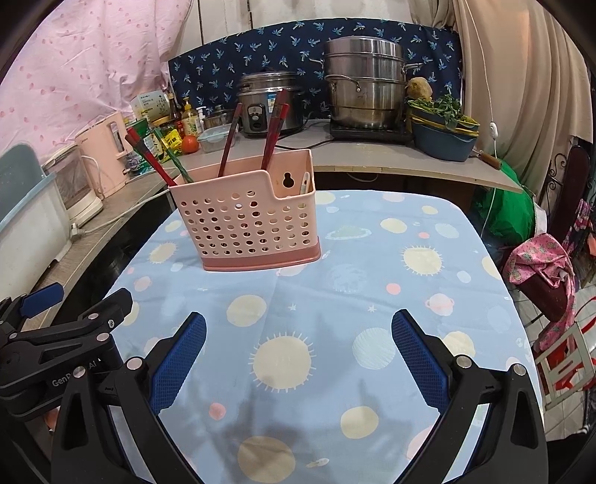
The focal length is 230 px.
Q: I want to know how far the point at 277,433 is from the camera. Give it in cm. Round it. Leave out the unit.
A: 16
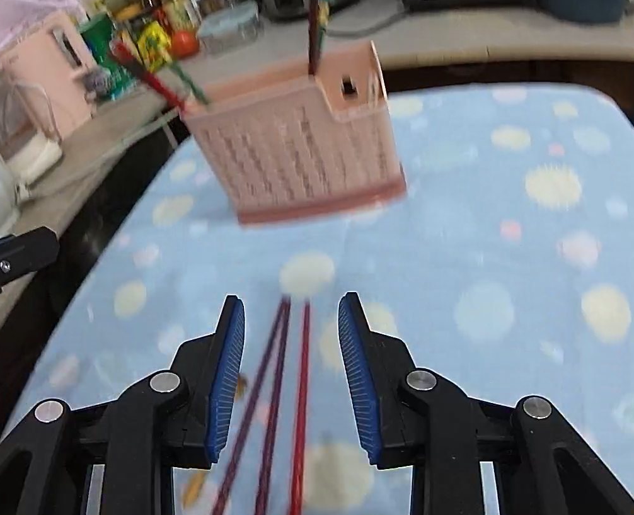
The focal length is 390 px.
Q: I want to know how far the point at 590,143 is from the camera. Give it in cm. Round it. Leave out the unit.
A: 35
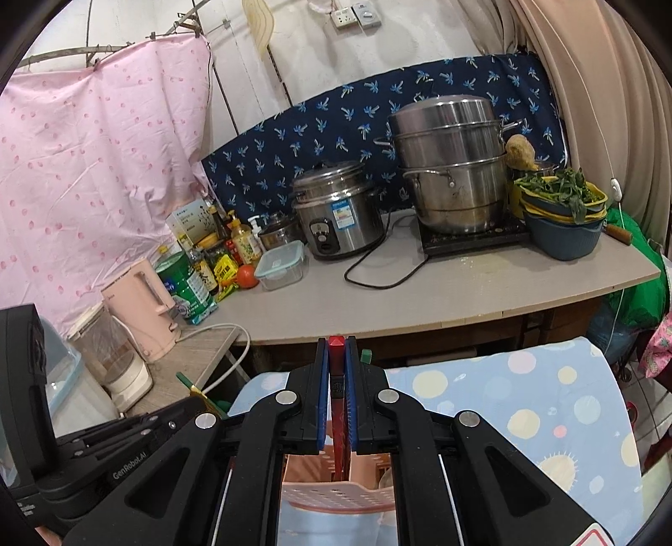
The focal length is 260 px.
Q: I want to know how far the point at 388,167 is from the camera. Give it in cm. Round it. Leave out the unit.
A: 87
